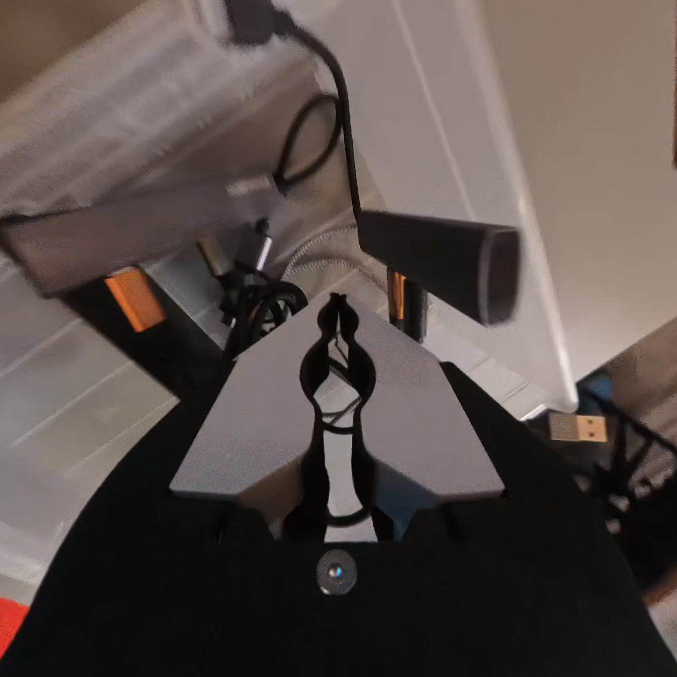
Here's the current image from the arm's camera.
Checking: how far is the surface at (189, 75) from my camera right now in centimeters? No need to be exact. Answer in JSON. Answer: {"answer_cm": 10}
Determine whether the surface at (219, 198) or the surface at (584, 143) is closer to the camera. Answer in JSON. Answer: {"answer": "surface at (219, 198)"}
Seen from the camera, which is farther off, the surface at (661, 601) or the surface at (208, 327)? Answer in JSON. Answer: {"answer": "surface at (661, 601)"}
